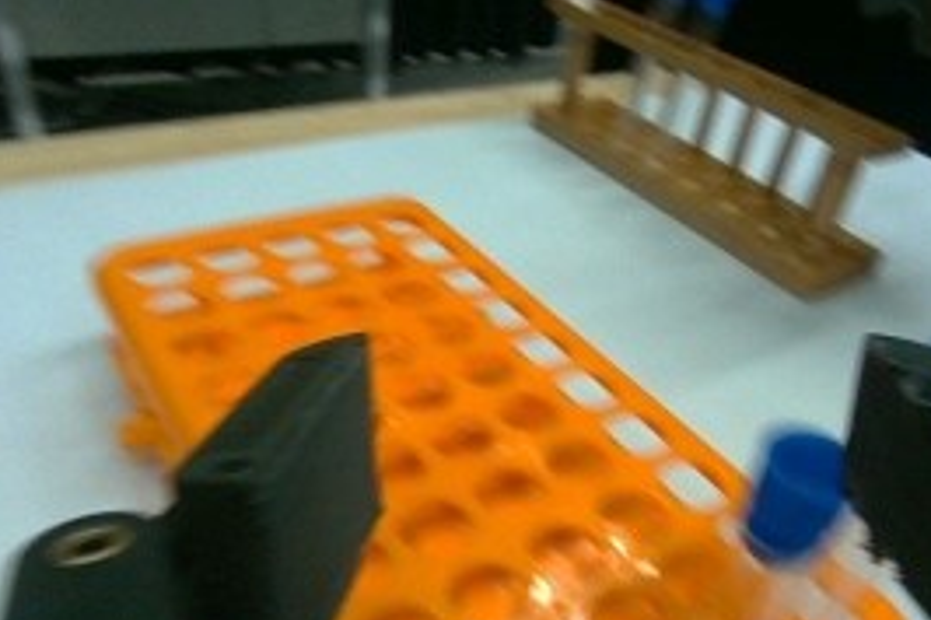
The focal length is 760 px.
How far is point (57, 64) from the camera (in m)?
1.819
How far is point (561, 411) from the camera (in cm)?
22.2
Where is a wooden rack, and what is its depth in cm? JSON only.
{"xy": [782, 232], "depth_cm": 42.0}
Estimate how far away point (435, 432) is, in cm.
20.7
